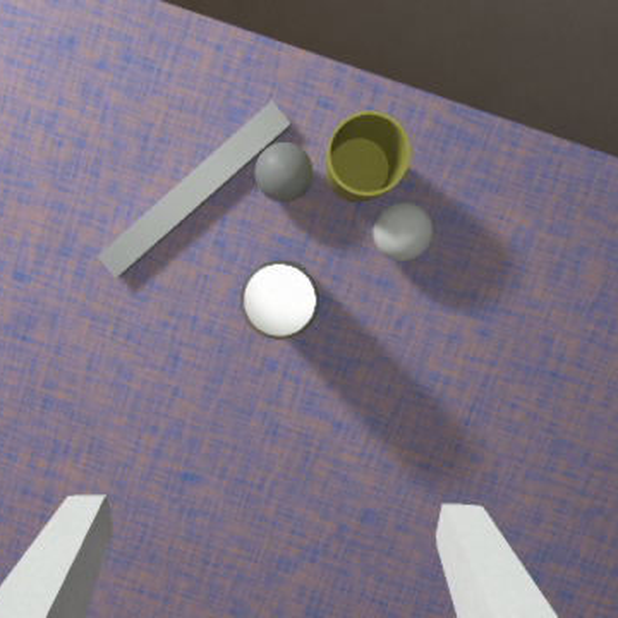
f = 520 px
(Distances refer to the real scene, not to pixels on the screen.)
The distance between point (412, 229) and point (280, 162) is 0.137 metres.
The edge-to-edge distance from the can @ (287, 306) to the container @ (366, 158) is 0.077 metres.
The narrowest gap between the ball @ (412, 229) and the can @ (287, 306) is 0.070 metres.
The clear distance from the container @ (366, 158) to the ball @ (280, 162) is 0.012 metres.
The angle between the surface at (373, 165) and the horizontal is 0°.
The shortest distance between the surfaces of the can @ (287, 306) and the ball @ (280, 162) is 0.057 metres.
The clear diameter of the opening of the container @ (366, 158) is 0.065 metres.
